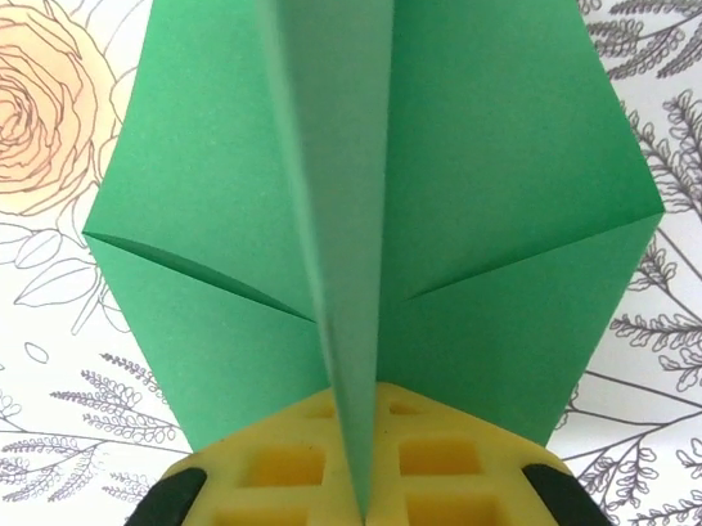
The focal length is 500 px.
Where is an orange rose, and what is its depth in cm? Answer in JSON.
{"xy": [27, 113], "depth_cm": 9.2}
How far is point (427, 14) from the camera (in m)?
0.081
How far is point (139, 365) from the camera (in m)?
0.098
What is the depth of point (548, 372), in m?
0.090
